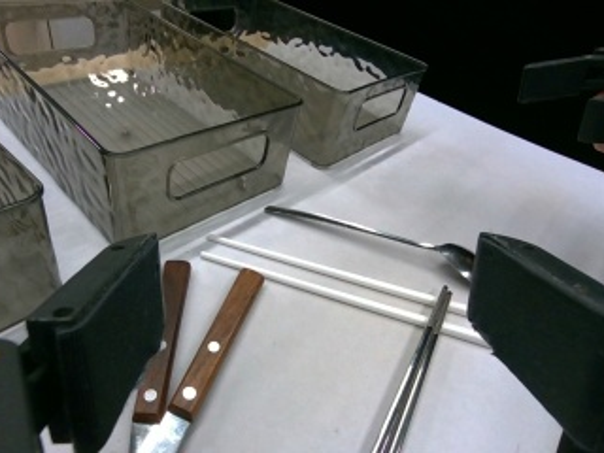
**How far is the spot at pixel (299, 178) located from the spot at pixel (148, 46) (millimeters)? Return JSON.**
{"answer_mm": 217}

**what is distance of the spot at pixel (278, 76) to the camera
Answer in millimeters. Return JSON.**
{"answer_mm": 364}

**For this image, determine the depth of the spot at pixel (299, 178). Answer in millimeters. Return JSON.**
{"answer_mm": 364}

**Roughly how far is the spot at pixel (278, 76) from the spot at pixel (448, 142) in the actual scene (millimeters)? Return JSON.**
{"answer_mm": 225}

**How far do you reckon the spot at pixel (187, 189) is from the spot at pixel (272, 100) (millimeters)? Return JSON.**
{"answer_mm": 103}

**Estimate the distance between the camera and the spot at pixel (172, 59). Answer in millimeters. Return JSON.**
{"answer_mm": 393}

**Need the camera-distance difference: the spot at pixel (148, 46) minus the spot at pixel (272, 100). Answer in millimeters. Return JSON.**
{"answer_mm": 91}

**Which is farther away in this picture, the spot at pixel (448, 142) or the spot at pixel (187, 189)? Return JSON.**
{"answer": "spot at pixel (448, 142)"}

